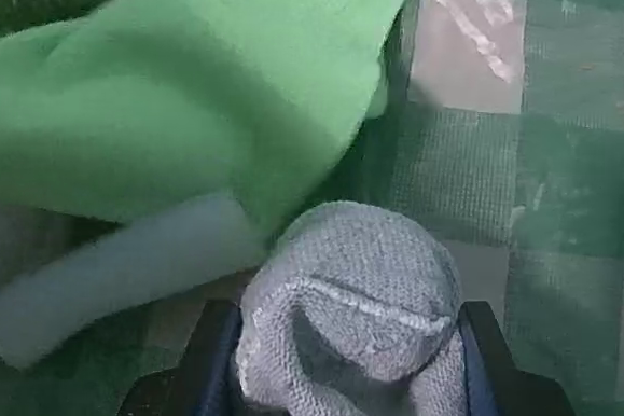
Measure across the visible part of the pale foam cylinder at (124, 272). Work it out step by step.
True size ≈ 1.7 cm
Endpoints: (108, 234), (139, 305)
Size in pixels = sqrt((139 - 108)^2 + (305 - 234)^2) = 77 px
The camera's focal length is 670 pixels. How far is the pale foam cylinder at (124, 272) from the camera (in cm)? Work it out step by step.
Distance = focal length * true size / size in pixels = 670 * 1.7 / 77 = 14.8 cm
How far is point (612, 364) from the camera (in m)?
0.148
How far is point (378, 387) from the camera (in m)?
0.095
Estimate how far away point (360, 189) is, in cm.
16.3
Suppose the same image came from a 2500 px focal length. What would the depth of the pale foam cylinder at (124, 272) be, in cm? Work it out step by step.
Distance = focal length * true size / size in pixels = 2500 * 1.7 / 77 = 55.2 cm
